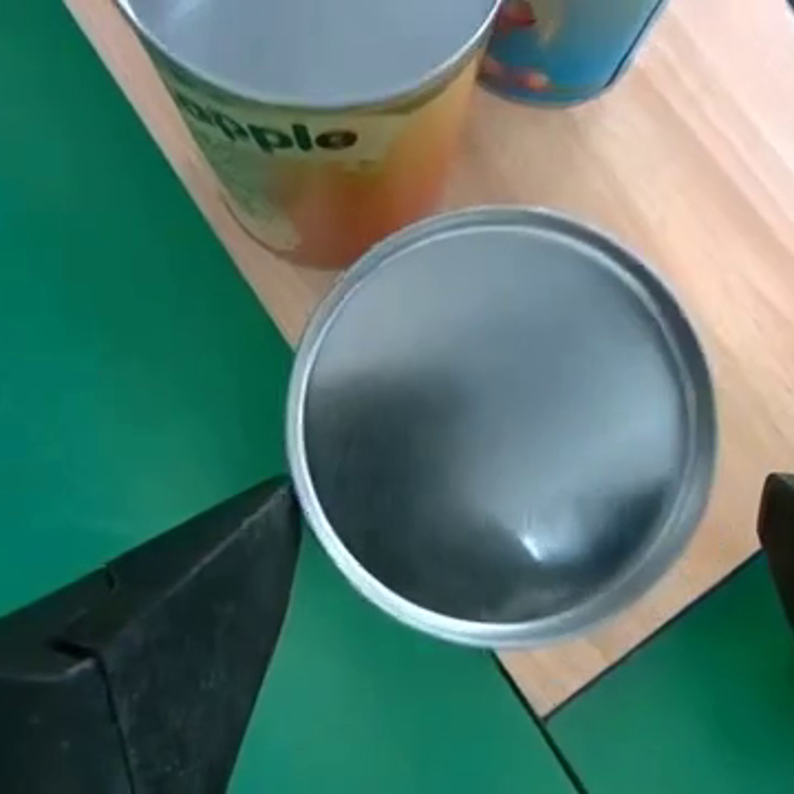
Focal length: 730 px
Which horizontal and vertical shift centers the end effector on the pineapple can at (312, 100) in centimeters? Reply in plain English. Answer: Adjust 3.6 cm to the left and 5.9 cm up.
Forward distance along the gripper's pointing direction, fingertips to the pineapple can at (312, 100) in centimeters? Reply in plain English. Answer: 2.3 cm more.
